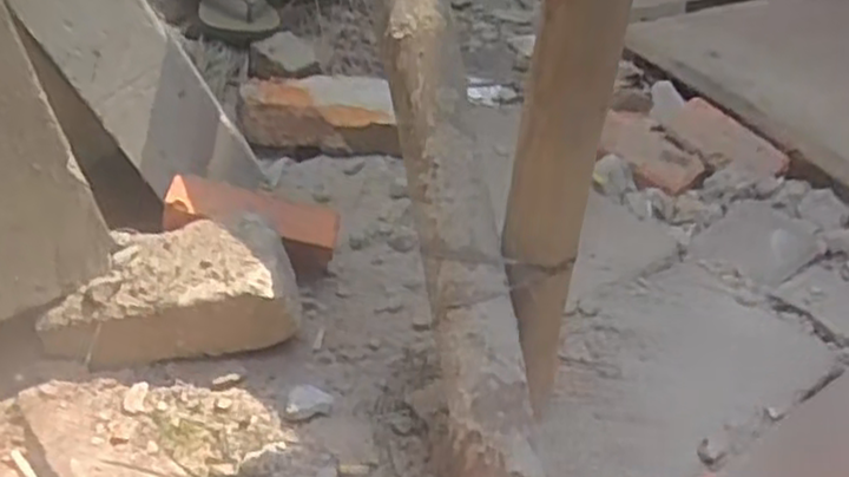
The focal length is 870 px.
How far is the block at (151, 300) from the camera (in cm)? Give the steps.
Endpoints: (35, 325), (297, 288)
Real size: about 22.8 cm
Apparent size = sqrt((297 - 35)^2 + (325 - 288)^2) = 265 px
Distance from the camera = focal length * real size / apparent size = 870 * 22.8 / 265 = 74.9 cm
